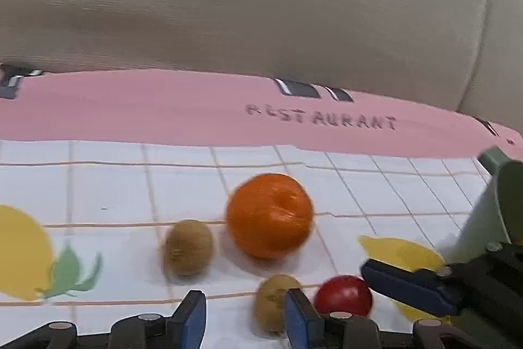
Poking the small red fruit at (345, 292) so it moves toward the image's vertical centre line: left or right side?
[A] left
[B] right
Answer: B
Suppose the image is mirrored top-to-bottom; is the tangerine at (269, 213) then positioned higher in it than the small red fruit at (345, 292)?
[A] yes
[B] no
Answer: B
